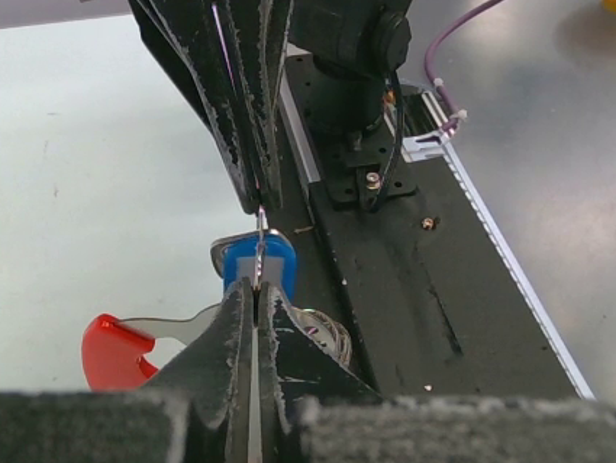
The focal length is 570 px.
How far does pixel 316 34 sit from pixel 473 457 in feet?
1.308

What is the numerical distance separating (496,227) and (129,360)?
319 mm

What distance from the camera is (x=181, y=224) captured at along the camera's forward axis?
0.431 meters

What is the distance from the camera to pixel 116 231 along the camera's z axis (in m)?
0.422

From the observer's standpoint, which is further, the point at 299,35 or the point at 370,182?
the point at 370,182

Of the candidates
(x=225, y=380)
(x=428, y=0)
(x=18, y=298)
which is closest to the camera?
(x=225, y=380)

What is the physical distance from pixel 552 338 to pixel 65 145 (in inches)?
16.14

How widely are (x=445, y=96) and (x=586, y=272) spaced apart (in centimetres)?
20.3

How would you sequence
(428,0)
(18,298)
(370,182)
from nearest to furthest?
(18,298) → (370,182) → (428,0)

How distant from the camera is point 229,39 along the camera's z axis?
5.42 inches

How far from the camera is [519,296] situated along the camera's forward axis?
39.5 cm

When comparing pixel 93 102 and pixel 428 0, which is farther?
pixel 428 0

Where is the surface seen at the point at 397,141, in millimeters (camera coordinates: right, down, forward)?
(70, -71, 453)

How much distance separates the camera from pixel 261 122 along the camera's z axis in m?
0.148

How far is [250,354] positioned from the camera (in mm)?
99

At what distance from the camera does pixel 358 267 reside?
404mm

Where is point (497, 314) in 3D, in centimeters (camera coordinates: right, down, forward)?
(12.4, 5.4, 38.4)

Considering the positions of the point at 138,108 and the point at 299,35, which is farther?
the point at 138,108

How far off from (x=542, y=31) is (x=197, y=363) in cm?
63.4

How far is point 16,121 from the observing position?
500 millimetres

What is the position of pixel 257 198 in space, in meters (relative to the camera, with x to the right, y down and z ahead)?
(-0.014, -0.009, 0.157)

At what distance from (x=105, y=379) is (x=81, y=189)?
28.7 cm

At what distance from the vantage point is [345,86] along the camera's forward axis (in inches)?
17.62
